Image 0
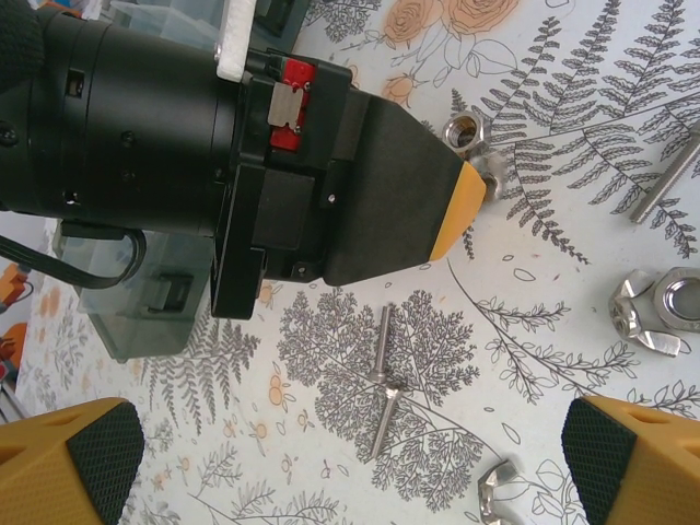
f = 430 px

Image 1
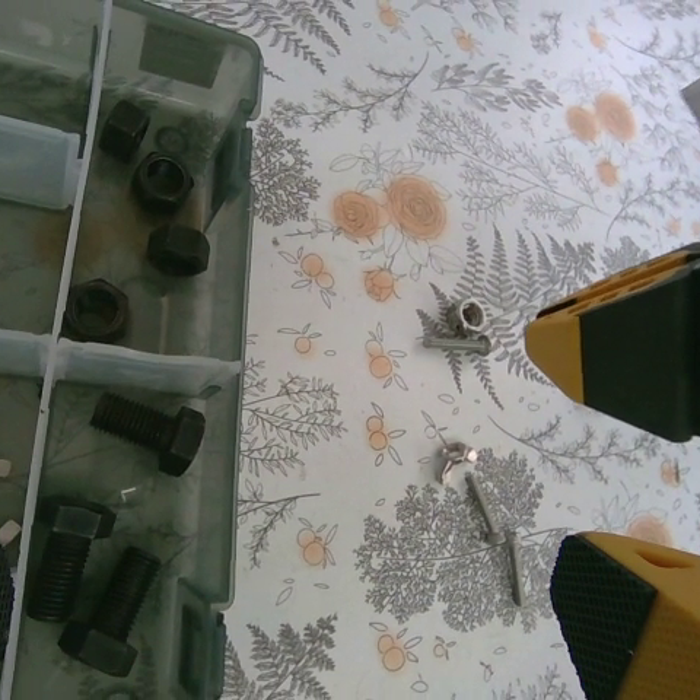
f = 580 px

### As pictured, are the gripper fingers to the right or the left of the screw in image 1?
right

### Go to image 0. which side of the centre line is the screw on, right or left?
right

